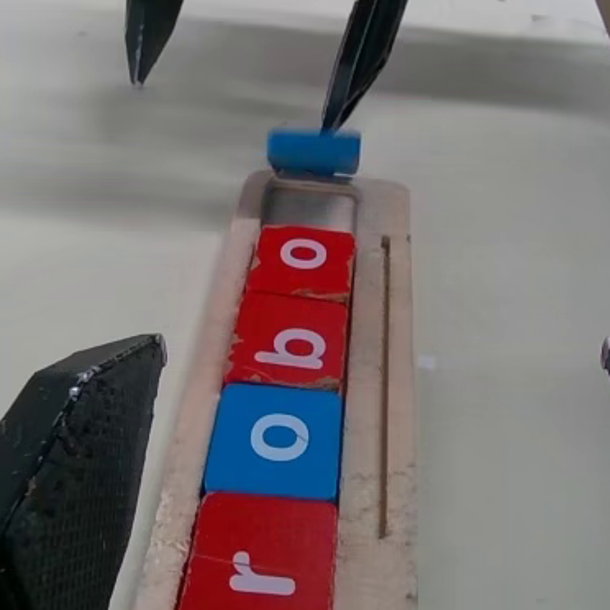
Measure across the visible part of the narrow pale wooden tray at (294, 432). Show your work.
Actual size ≈ 6.0 cm
Opposite edges: (177, 422), (414, 444)
Apparent size = √((414 - 177)² + (444 - 422)²) = 238 px
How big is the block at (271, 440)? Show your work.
Actual size ≈ 3.1 cm
Opposite edges: (212, 436), (339, 446)
Apparent size = √((339 - 212)² + (446 - 436)²) = 127 px
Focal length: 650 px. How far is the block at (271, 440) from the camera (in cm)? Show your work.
Depth = focal length × actual size / apparent size = 650 × 3.1 / 127 = 15.9 cm
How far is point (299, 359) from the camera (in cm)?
17.2
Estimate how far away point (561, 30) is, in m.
0.342
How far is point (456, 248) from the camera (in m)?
0.219
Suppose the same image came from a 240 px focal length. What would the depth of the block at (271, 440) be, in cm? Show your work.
Depth = focal length × actual size / apparent size = 240 × 3.1 / 127 = 5.9 cm
